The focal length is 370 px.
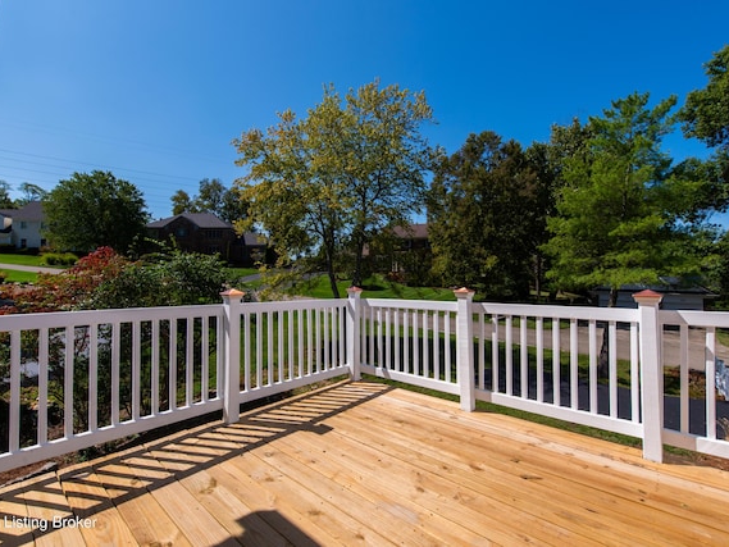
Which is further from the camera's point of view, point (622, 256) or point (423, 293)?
point (423, 293)

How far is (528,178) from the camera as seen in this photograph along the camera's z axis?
15887 millimetres

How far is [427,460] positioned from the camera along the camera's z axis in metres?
2.30

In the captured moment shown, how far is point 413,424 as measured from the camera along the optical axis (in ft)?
9.47

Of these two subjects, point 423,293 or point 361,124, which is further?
point 423,293

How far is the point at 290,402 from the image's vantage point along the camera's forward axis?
3386 mm

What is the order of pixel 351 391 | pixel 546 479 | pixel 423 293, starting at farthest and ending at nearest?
pixel 423 293 → pixel 351 391 → pixel 546 479

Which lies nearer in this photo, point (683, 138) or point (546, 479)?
point (546, 479)

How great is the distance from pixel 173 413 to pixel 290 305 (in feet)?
4.16

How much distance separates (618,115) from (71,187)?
3655 cm

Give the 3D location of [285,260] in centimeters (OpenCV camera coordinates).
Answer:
(-194, -32, 899)

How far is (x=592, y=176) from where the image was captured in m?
8.81

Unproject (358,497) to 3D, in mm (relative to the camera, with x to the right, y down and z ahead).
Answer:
(-34, 1158, 1909)

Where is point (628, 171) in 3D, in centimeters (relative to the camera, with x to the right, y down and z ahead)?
(622, -242, 874)

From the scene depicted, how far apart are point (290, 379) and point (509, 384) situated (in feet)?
6.43

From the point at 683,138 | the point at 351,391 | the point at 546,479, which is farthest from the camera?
the point at 683,138

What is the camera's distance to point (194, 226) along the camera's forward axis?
124ft

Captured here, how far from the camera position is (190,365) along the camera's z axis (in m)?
2.80

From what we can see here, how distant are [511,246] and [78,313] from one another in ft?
49.4

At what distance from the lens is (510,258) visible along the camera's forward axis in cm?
1490

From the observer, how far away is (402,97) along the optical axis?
345 inches

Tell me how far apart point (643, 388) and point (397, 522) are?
68.6 inches

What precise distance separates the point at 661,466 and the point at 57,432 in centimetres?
552
